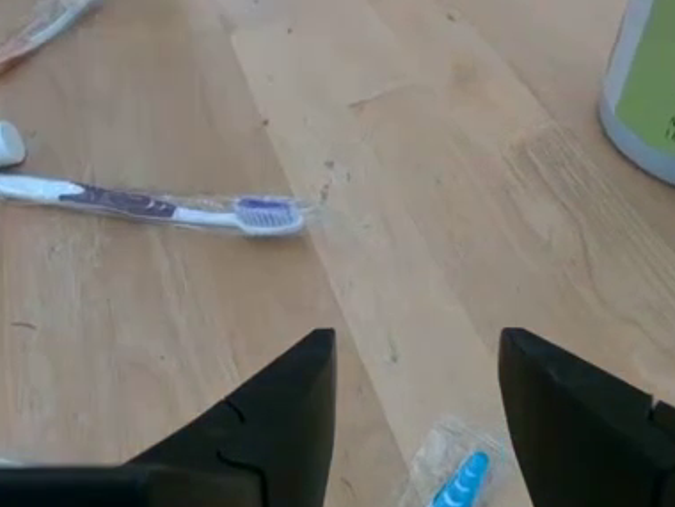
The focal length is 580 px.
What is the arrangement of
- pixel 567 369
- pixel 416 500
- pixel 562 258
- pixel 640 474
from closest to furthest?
pixel 640 474 < pixel 567 369 < pixel 416 500 < pixel 562 258

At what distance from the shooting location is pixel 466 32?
0.344 m

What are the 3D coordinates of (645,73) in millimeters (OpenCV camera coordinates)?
(131, -76, 237)

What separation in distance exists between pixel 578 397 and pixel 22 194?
0.962 feet

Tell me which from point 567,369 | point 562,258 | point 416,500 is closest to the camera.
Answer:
point 567,369

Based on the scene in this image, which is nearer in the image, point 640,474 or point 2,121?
point 640,474

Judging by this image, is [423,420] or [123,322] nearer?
[423,420]

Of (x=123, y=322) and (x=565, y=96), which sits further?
(x=565, y=96)

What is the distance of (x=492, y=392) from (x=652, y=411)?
0.149m

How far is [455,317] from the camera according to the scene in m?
0.233

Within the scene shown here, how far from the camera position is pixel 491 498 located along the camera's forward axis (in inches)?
7.55

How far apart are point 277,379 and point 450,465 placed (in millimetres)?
140

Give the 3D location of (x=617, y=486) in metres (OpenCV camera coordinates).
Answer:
(0.033, 0.027, 0.065)

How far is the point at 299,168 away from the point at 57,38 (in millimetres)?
216

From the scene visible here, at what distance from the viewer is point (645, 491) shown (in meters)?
0.059

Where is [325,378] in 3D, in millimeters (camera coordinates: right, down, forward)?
(-2, 19, 88)

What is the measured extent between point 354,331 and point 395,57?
0.180 metres

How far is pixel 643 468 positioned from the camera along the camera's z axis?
59 mm

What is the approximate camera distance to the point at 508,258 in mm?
247

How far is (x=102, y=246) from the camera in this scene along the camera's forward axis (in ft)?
0.909

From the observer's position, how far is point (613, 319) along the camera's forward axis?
0.224 m

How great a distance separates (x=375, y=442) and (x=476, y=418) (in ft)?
0.125

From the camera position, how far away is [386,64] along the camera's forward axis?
334 mm
